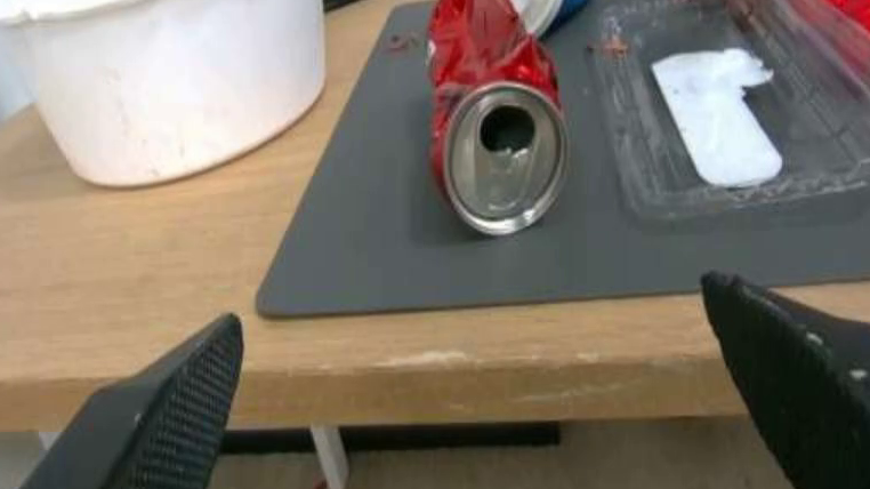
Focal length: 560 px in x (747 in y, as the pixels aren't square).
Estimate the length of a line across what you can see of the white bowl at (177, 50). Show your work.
Physical size ≈ 18.6 cm
Edge pixels: (33, 94), (322, 6)
Size in the image = √((322 - 33)² + (94 - 6)²) = 302 px
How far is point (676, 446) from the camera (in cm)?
107.5
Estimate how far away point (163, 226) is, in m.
0.33
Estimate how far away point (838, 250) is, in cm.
20.9
